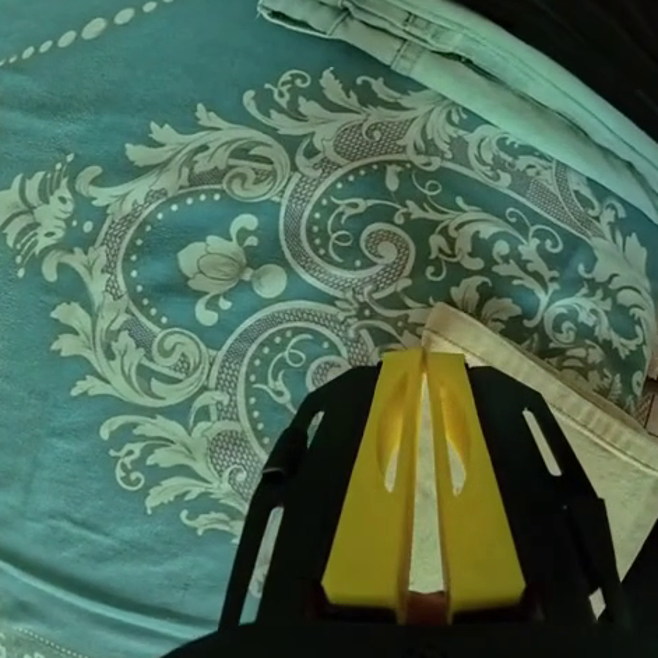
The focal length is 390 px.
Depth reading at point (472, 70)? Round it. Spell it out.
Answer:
fifteen inches
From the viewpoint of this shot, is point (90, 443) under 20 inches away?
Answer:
yes
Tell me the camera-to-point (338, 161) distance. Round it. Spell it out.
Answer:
sixteen inches
